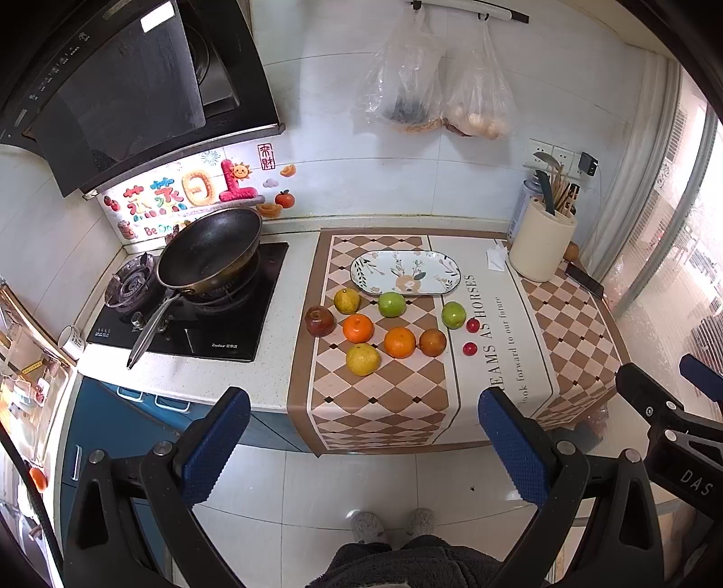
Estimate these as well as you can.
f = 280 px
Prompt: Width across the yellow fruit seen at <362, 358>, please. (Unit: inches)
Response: Around 2.4in across.

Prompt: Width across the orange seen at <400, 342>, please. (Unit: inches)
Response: Around 2.5in across.

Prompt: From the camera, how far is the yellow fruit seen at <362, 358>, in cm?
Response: The yellow fruit seen at <362, 358> sits about 50.2cm away.

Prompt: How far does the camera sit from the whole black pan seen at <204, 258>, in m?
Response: The camera is 0.684m from the whole black pan seen at <204, 258>.

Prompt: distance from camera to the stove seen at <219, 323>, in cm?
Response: The camera is 62.1cm from the stove seen at <219, 323>.

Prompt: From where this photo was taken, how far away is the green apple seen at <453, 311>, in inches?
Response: It's about 22.6in away.

